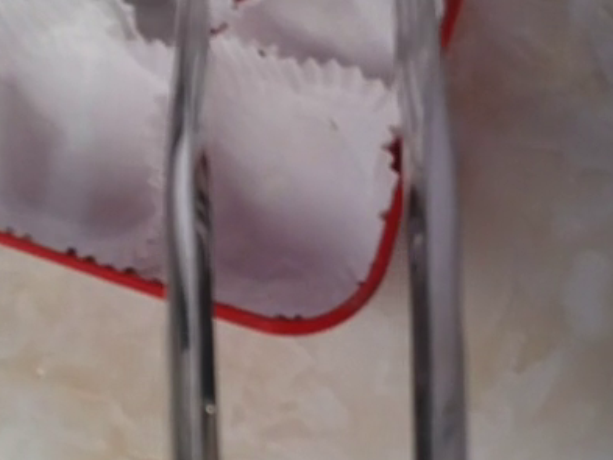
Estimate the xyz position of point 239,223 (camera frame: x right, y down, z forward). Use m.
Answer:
(-0.019, -0.002, 0.220)

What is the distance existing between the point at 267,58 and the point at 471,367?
0.104 metres

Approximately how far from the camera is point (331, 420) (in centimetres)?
22.2

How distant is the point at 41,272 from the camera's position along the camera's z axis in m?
0.225

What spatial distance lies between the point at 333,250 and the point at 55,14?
10.2 centimetres

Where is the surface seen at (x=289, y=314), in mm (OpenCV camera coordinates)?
(-4, 21, 196)

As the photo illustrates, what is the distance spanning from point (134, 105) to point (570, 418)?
6.11 inches

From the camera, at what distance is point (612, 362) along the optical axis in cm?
22.4

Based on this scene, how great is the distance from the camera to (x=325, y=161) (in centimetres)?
22.1

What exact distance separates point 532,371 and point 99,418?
12.6cm

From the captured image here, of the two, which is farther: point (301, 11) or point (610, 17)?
point (610, 17)

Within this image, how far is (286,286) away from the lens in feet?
0.708

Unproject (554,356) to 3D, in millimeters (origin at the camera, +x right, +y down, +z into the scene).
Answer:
(72, 37, 224)

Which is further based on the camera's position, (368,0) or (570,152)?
(570,152)

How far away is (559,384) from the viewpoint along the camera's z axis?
0.732 feet

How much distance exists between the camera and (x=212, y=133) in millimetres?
220

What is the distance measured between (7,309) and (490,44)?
0.162 meters

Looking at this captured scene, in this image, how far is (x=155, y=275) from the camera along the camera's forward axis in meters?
0.198

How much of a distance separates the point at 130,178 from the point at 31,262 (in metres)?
0.039

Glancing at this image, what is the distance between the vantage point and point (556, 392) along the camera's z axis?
223mm
